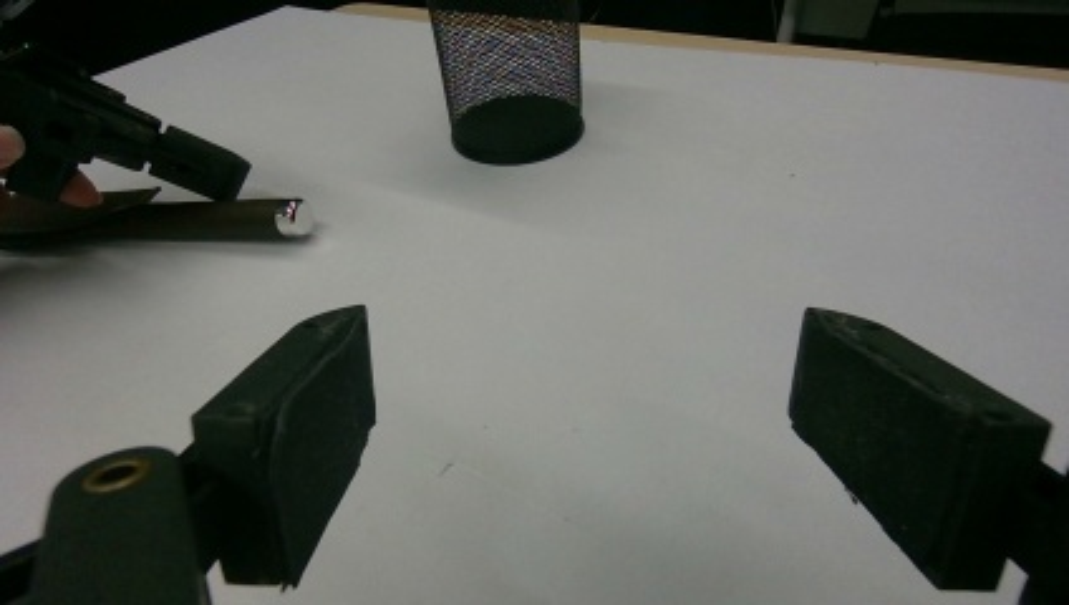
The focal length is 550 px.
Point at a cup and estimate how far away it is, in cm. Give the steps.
Position in the image: (505, 76)
Edge pixels: (445, 84), (581, 79)
Span in pixels = sqrt((581 - 445)**2 + (84 - 79)**2) = 136 px
Actual span ~ 7.6 cm
Distance = focal length * actual span / span in pixels = 550 * 7.6 / 136 = 30.7 cm
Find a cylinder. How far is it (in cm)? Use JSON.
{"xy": [190, 220], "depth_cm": 27.9}
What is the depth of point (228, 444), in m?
0.063
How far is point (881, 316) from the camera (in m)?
0.211
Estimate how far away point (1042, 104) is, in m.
0.318
